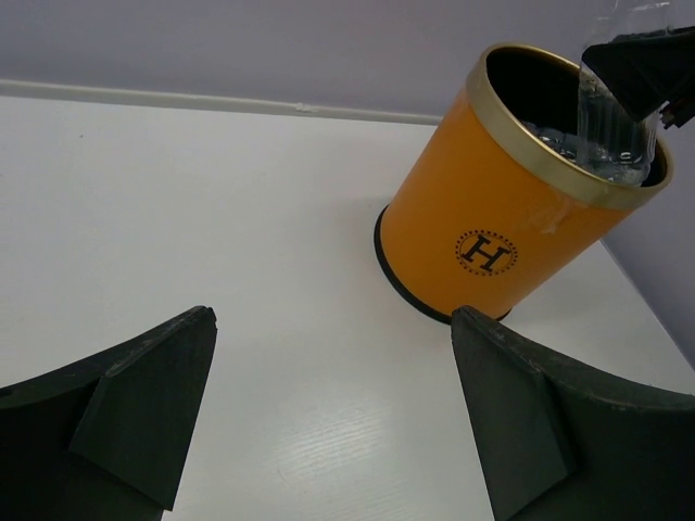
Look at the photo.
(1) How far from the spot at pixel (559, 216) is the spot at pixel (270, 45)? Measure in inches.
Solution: about 18.6 in
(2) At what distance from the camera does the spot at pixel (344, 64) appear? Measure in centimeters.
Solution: about 67.9 cm
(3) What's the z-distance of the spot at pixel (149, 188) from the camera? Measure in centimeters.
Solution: about 50.9 cm
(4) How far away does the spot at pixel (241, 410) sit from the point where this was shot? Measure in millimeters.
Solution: about 405 mm
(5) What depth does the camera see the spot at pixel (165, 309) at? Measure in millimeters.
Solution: about 434 mm
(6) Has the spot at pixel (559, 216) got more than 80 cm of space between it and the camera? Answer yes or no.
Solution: no
